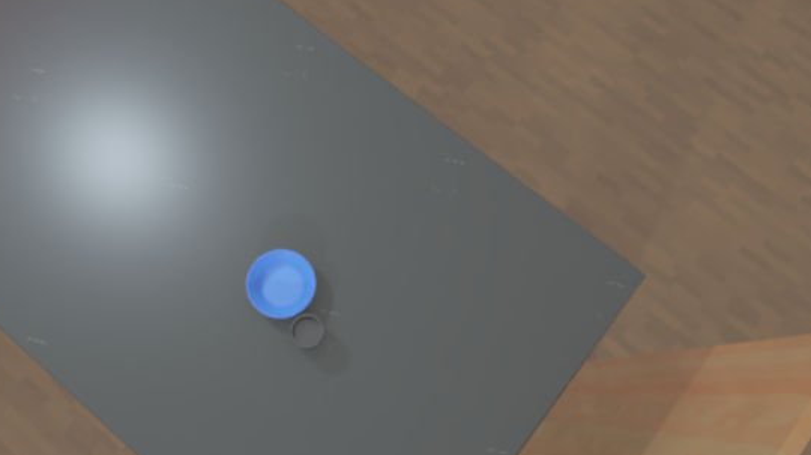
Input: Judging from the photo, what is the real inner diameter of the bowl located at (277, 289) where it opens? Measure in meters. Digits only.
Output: 0.098
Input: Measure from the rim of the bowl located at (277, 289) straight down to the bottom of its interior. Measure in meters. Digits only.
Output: 0.024
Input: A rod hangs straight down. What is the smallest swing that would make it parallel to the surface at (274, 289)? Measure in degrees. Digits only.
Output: 90
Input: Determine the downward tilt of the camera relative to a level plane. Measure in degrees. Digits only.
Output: 76
